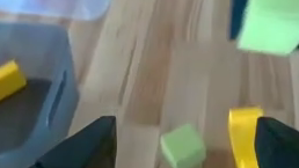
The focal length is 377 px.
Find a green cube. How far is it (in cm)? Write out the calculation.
Location: (181, 146)
Edge pixels: (165, 158), (202, 139)
Size in pixels = √((202 − 165)² + (158 − 139)²) = 42 px
Physical size ≈ 3.8 cm
Distance from the camera = focal length × physical size ÷ size in pixels = 377 × 3.8 ÷ 42 = 34.1 cm
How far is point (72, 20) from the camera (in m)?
0.49
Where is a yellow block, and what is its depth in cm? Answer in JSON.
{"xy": [245, 142], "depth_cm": 34.8}
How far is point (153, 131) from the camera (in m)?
0.38
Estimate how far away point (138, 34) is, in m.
0.46
